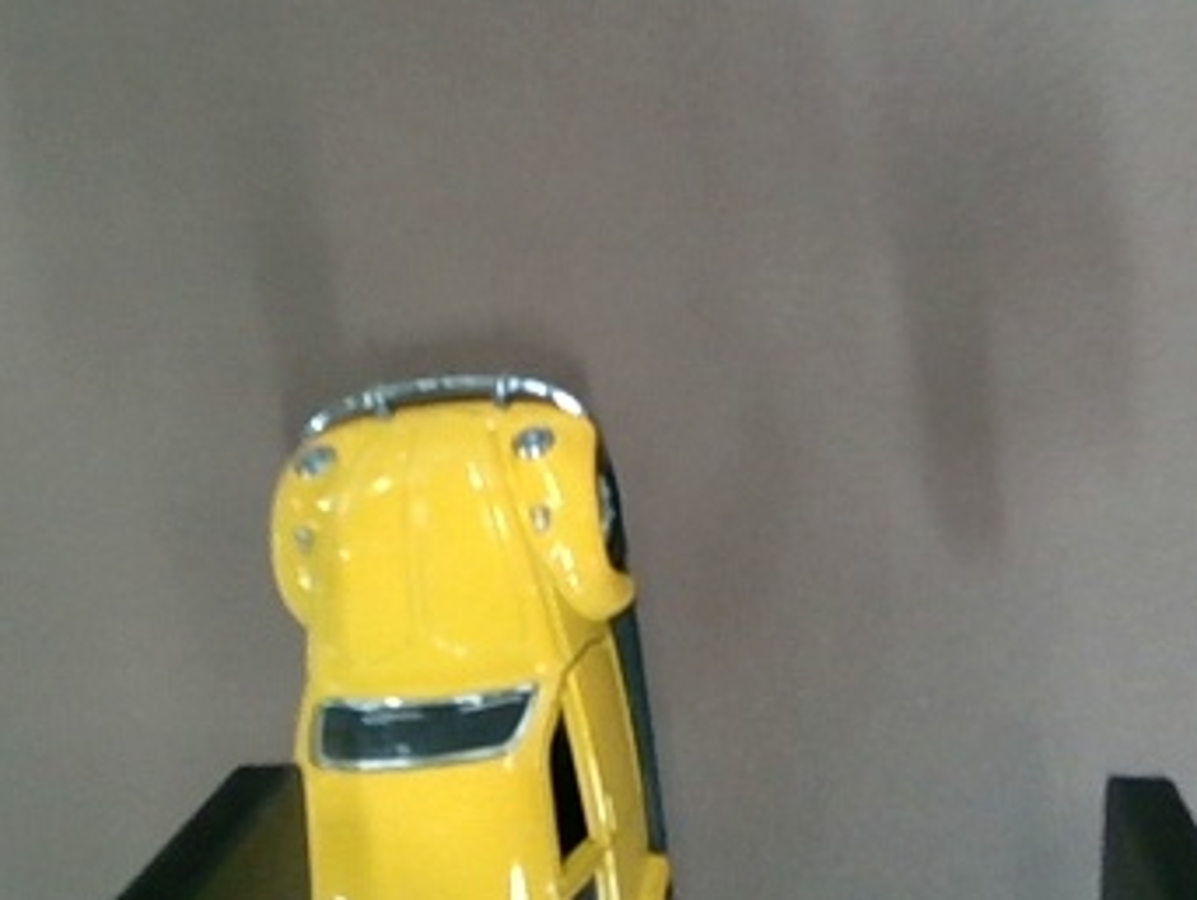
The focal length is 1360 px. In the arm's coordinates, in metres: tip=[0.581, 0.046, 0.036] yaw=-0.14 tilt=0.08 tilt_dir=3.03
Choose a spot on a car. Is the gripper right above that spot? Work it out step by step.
Car: pixel (474, 782)
Where the gripper would land: (750, 692)
Offset right in the picture: about -0.031 m
Offset up in the picture: about 0.002 m
Picture right, in the arm's axes = (cos(yaw), sin(yaw)) = (cos(-0.14), sin(-0.14)) = (0.990, -0.140)
Picture up, in the arm's axes = (-sin(yaw), cos(yaw)) = (0.140, 0.990)
Move = offset right * picture right + offset up * picture up = -0.031 * (0.990, -0.140) + 0.002 * (0.140, 0.990) = (-0.030, 0.006) m
Goal = tip + move = (0.581, 0.046) + (-0.030, 0.006) = (0.551, 0.052) m
Distance to move = sqrt((-0.030)^2 + 0.006^2) = 0.031 m
Lined up (within 0.02 m)? 0.031 >= 0.02, so no
